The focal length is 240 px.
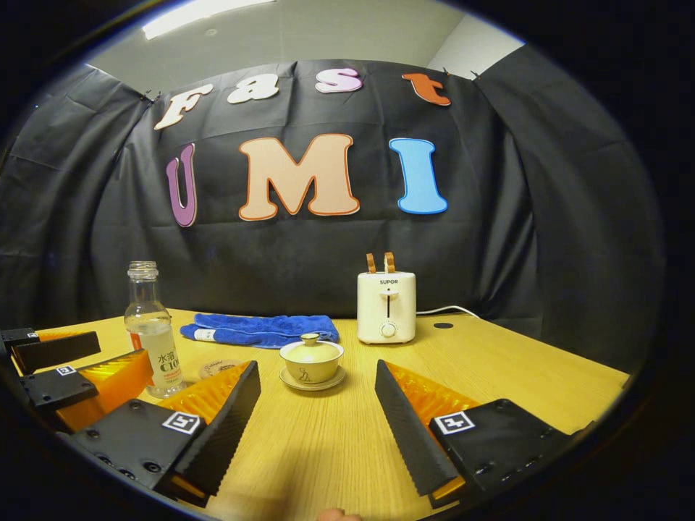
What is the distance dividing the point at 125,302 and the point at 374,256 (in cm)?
89.6

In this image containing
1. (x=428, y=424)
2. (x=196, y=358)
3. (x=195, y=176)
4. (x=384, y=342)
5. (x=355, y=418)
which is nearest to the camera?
(x=428, y=424)

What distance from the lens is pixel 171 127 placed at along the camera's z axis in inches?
26.50

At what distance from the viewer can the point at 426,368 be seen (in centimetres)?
33.5

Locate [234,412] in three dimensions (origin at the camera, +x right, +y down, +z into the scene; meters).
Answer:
(-0.052, 0.084, 0.078)

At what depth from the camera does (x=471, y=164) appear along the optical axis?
0.674 meters

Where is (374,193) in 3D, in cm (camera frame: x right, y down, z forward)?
(8.8, -23.5, 68.8)

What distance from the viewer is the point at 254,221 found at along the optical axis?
680mm

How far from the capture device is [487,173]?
2.169 ft

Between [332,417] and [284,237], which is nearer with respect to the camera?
[332,417]

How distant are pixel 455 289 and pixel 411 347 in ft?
1.110

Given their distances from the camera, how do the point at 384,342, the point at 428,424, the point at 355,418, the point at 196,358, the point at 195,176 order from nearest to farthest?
1. the point at 428,424
2. the point at 355,418
3. the point at 196,358
4. the point at 384,342
5. the point at 195,176

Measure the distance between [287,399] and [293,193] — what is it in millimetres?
625

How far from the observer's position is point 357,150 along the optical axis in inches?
26.93

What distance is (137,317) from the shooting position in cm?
17.1

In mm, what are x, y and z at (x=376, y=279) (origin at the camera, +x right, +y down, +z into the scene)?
(61, 45, 472)

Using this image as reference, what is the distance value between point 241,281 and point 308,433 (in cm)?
62.8

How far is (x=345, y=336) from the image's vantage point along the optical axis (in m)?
0.542

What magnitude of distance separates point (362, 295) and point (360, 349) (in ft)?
0.430

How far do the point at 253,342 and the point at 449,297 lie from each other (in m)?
0.597

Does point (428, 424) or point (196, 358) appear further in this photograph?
point (196, 358)

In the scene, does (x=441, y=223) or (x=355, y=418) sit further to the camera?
(x=441, y=223)

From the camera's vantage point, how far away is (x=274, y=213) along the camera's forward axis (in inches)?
26.51
